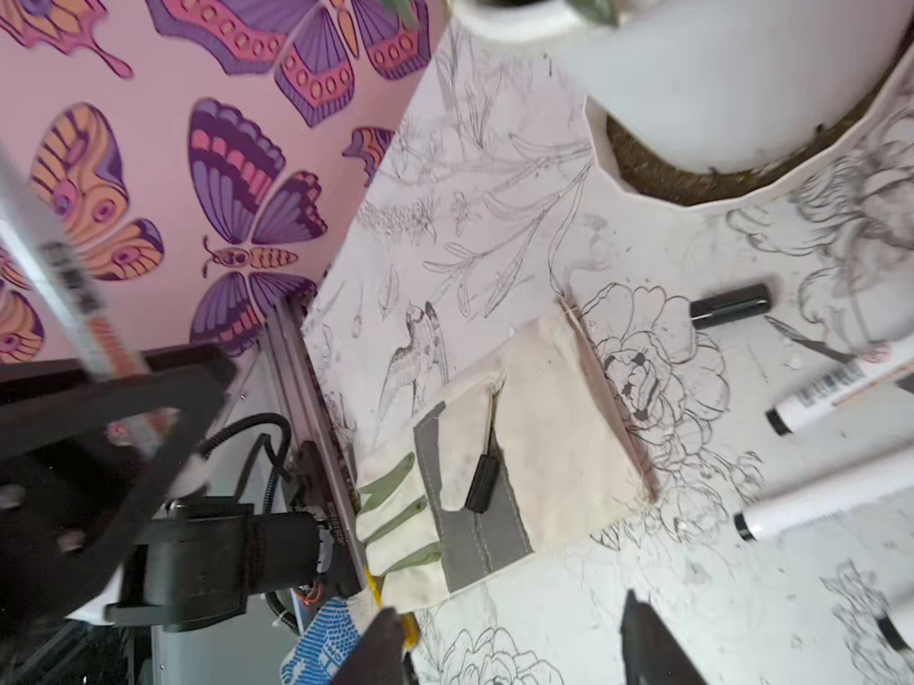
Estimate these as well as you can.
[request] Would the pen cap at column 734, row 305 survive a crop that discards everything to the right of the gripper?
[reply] no
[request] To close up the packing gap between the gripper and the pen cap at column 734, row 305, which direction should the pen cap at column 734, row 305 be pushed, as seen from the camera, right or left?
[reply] left
